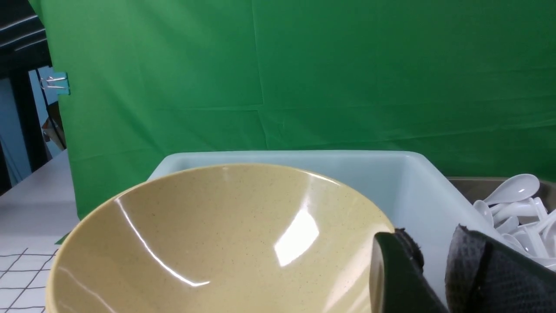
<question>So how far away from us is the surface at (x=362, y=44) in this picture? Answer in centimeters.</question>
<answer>Depth: 60.3 cm.</answer>
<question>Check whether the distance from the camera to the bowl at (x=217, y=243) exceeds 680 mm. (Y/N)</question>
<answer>N</answer>
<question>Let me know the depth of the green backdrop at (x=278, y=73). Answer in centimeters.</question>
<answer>About 61.2 cm.</answer>
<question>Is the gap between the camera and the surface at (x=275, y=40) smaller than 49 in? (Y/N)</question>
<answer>Y</answer>
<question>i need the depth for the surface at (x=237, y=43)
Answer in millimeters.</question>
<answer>596 mm.</answer>
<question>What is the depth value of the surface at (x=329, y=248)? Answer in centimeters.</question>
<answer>Around 32.1 cm.</answer>
